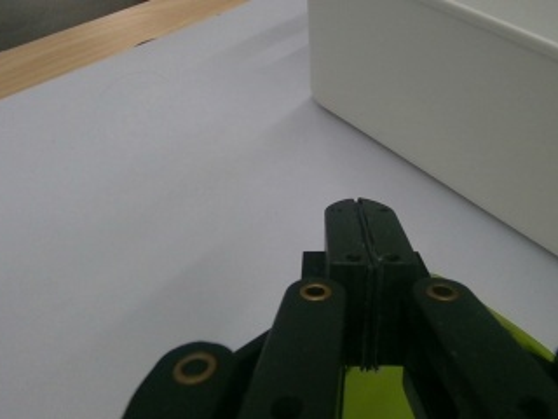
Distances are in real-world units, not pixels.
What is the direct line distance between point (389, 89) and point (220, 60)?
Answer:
0.145 metres.
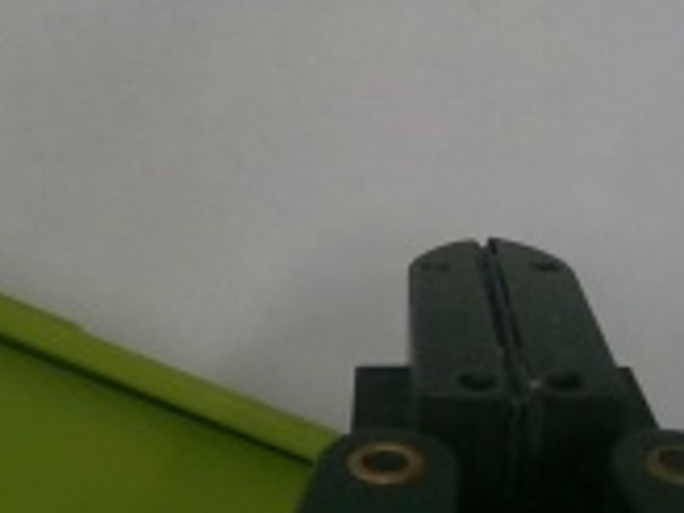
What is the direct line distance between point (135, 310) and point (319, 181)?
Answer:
0.031 metres.
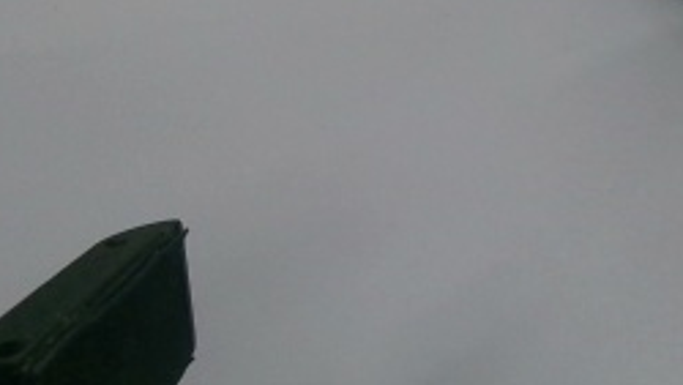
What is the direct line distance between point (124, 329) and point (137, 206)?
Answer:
0.133 metres.
